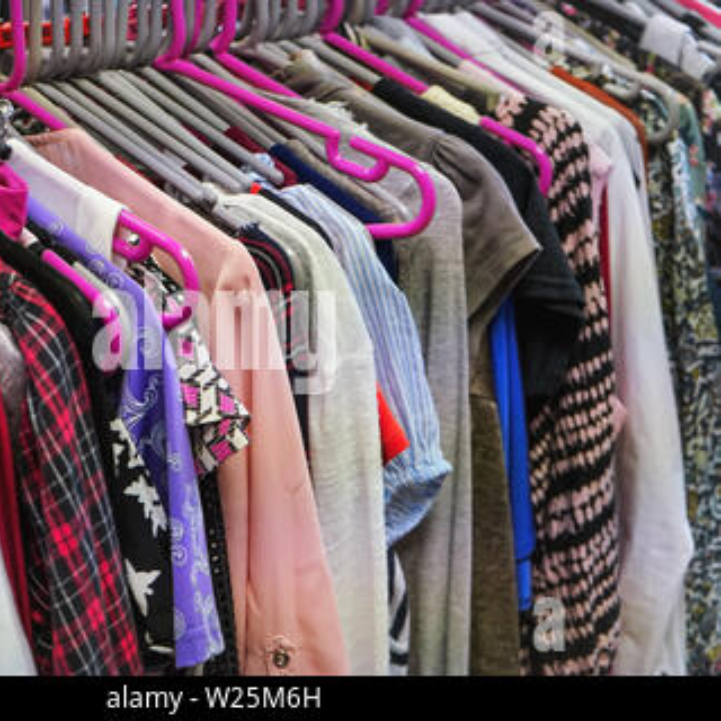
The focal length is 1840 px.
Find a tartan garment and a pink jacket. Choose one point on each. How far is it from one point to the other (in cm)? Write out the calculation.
Tartan garment: pixel (39, 451), depth ~ 170.4 cm
Pink jacket: pixel (276, 440), depth ~ 186.0 cm
Offset in the image plane ~ 22.4 cm
Depth offset = 186.0 - 170.4 = 15.6 cm
Straight-line distance = sqrt(offset in the image plane**2 + depth offset**2) = sqrt(22.4**2 + 15.6**2) = 27.3 cm
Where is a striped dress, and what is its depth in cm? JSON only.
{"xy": [573, 435], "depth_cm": 217.7}
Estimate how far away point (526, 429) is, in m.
2.186
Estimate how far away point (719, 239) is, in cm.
240.8
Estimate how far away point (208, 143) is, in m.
2.149
